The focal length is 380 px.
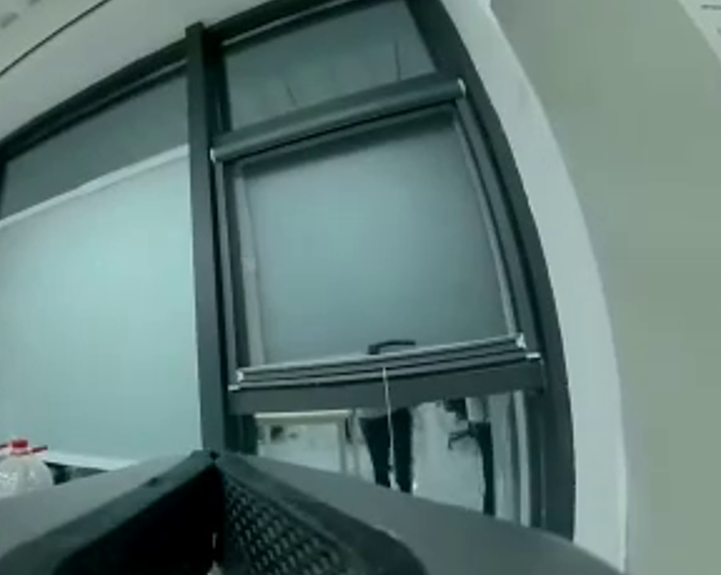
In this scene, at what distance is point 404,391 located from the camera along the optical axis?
3.293 ft

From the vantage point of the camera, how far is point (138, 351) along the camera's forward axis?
1.15 metres

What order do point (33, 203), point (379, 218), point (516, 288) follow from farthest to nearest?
point (33, 203)
point (379, 218)
point (516, 288)

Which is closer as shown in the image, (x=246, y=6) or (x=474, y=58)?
(x=474, y=58)

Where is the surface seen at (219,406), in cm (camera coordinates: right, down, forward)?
(-38.0, 34.4, 99.1)

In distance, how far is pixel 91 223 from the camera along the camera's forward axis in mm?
1270

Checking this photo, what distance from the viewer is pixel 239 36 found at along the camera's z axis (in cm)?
140.1

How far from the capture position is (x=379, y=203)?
1.18m

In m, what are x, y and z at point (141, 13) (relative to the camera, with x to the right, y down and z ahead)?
(-0.810, -1.161, 1.154)

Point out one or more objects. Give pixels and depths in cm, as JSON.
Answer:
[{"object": "screen", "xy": [376, 243], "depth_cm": 115.9}]

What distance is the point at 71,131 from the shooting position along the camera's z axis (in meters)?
1.47

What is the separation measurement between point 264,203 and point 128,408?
0.87m

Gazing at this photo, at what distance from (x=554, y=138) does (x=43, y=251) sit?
187.8cm

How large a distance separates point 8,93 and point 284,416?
2039 mm

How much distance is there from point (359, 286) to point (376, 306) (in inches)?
3.06

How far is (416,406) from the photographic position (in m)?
1.11

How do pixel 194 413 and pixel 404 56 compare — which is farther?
pixel 404 56

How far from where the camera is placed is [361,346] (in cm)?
110.8
